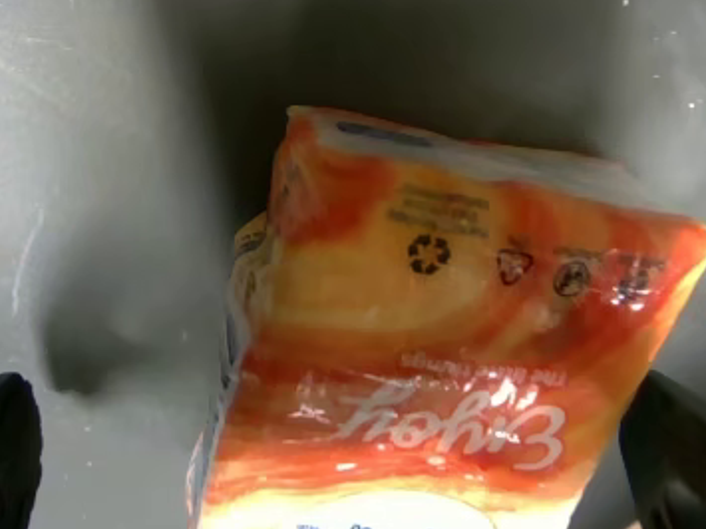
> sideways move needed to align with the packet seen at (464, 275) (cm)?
right: 1.6
